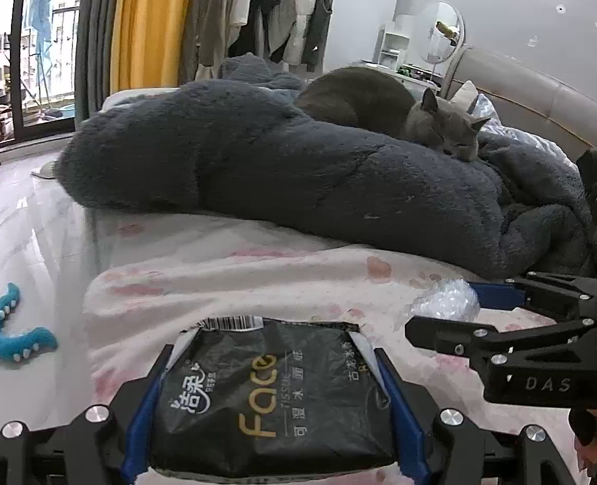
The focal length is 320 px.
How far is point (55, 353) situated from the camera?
21.58 inches

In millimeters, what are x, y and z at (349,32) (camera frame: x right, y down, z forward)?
(415, -1613, 2048)

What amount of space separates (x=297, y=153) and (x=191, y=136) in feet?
0.350

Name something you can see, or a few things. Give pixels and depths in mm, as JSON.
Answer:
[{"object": "blanket", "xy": [276, 169], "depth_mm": 316}, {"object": "black tissue pack", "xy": [276, 403], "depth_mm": 80}, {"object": "grey cat", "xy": [385, 111], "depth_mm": 443}]

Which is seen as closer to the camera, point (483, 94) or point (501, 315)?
point (501, 315)

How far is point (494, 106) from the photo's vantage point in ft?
4.884

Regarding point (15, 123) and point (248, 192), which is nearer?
point (248, 192)

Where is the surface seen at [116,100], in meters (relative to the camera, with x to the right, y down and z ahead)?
(-0.552, -0.460, 0.814)

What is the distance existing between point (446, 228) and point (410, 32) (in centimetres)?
250.5

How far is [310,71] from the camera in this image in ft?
6.061

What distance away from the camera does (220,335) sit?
0.099 meters

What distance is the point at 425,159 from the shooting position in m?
0.346

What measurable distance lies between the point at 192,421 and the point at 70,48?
3.319 meters

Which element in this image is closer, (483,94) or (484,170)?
(484,170)

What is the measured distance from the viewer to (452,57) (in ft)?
5.622

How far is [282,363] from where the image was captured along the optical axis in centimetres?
9.2

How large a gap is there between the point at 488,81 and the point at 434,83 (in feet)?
1.329

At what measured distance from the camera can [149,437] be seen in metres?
0.068
